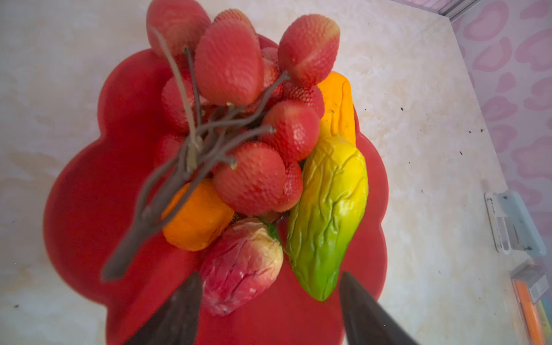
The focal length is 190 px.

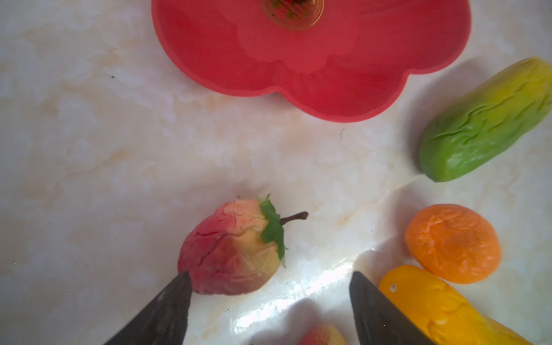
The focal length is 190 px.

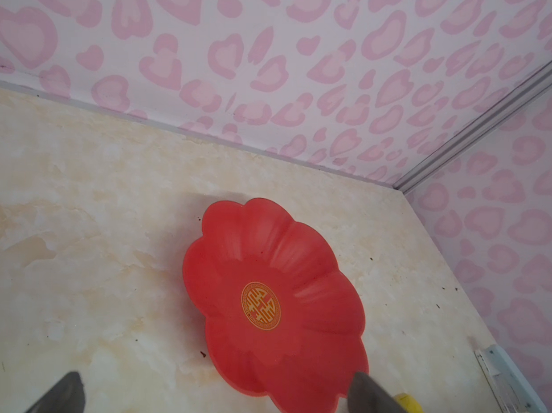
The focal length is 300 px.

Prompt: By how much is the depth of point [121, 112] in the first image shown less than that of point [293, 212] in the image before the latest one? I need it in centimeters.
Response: 3.2

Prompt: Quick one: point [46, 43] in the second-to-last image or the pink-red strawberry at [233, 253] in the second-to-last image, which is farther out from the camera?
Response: point [46, 43] in the second-to-last image

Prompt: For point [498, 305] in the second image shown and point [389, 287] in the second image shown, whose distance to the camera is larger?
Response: point [498, 305] in the second image shown

